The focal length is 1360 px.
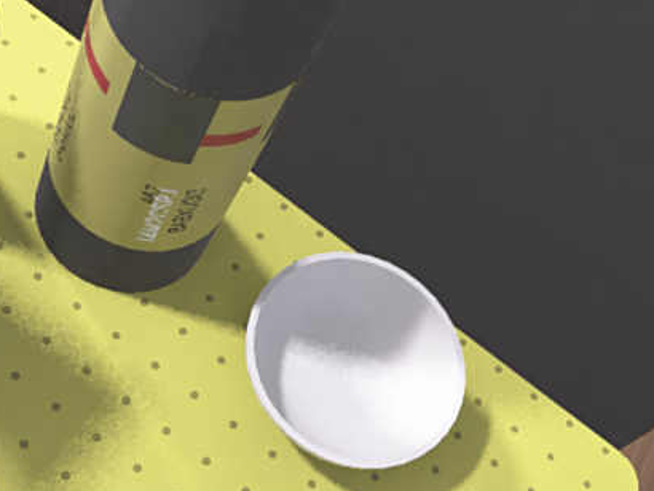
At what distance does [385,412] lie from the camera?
0.577m

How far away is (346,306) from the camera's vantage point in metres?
0.591

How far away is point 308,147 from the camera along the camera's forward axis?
0.888m

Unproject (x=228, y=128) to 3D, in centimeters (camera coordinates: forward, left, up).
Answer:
(45.9, 3.3, 3.9)

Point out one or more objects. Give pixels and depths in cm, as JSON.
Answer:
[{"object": "bowl", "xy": [354, 361], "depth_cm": 58.4}]

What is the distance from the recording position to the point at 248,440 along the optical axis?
55.5 centimetres

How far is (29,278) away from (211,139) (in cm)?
13.3

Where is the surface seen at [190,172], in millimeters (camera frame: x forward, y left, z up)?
(482, 48, 26)

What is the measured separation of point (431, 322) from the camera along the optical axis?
0.586 meters

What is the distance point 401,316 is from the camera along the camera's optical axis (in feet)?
1.942

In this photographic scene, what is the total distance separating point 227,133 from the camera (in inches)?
18.17

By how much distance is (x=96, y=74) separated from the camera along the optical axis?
18.19 inches
